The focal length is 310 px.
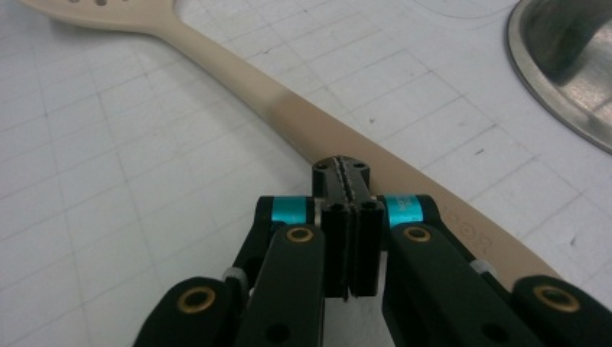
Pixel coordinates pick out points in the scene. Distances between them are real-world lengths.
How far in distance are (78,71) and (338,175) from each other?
0.517 feet

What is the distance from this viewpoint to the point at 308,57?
15.8 cm

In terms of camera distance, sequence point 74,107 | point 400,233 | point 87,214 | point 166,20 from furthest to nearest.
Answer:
point 166,20 → point 74,107 → point 87,214 → point 400,233

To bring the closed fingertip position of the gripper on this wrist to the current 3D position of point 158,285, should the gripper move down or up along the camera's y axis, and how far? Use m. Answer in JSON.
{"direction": "down", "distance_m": 0.031}

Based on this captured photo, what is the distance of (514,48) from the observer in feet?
0.497

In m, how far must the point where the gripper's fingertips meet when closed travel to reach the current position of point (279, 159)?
0.027

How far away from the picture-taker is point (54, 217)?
118mm

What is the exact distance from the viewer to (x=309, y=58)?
0.516 feet

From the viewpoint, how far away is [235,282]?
2.43 inches

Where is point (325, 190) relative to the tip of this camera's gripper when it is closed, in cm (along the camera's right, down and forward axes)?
(-0.4, -0.2, -2.9)

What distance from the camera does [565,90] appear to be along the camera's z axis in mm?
133

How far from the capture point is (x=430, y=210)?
7.3 cm

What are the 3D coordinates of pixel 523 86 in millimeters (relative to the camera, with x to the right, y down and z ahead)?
(98, -39, 141)

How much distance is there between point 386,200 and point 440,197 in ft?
0.100

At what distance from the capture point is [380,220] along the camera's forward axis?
71 mm

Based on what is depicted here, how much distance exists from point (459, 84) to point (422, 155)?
0.045m

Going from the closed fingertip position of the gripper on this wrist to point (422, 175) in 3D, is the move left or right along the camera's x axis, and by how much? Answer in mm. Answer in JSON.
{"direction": "right", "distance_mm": 29}

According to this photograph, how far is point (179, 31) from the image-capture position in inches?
6.52

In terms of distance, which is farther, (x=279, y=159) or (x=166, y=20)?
(x=166, y=20)

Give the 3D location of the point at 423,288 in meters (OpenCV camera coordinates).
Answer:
(0.020, 0.019, 0.053)

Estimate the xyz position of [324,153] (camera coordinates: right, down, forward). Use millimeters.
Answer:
(6, -6, 106)

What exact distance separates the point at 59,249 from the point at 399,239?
118 millimetres

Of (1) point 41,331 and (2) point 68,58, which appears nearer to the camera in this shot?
(1) point 41,331

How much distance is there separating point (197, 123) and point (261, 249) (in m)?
0.088

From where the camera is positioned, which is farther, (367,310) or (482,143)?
(482,143)

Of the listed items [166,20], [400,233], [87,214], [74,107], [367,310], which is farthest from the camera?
[166,20]

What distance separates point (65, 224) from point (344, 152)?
0.107 metres
